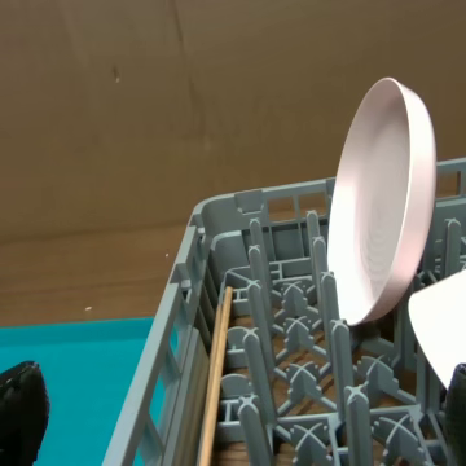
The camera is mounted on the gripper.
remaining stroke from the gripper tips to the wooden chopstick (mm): 226
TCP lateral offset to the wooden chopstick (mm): left 22
